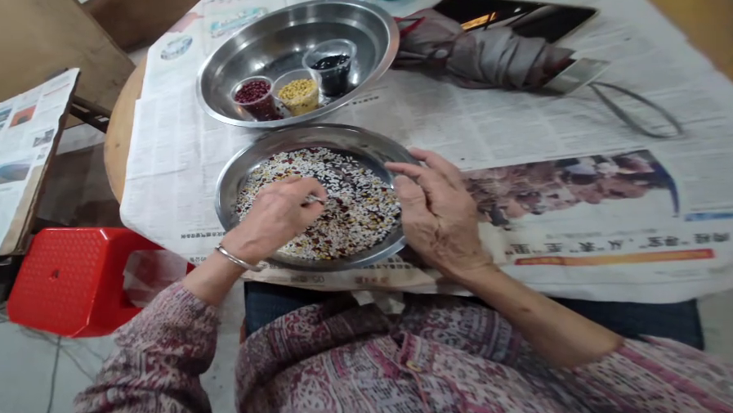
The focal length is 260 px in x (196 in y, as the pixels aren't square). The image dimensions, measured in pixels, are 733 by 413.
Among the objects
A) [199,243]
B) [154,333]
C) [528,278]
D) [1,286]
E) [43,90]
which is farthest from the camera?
[43,90]

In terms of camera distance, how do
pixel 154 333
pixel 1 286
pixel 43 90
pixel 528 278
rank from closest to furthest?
pixel 154 333, pixel 528 278, pixel 1 286, pixel 43 90

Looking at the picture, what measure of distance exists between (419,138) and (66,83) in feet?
3.720

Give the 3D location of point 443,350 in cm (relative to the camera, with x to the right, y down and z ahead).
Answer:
(5.7, 17.2, 32.3)

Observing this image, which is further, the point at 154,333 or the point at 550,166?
the point at 550,166

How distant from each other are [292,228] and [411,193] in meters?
0.120

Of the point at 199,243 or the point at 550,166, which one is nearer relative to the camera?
the point at 199,243

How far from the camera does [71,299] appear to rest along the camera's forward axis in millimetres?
363

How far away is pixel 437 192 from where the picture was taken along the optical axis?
31.5cm

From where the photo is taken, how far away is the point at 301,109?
367 mm

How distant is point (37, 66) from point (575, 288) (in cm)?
188.5

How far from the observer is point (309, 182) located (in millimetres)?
302

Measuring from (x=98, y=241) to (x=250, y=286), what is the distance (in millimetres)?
395

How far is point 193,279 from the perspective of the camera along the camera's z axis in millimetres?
226

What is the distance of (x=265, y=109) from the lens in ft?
1.183

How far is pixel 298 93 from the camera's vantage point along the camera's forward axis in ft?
1.153

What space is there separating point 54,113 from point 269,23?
0.836 meters

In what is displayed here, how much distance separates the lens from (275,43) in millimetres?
368

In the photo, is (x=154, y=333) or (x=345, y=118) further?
(x=345, y=118)

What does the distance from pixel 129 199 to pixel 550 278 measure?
0.569 m

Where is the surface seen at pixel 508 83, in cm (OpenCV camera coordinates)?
(14.2, -18.6, 40.2)

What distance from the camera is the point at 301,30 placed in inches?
13.90

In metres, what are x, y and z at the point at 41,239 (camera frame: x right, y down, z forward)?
(-0.775, 0.139, 0.396)
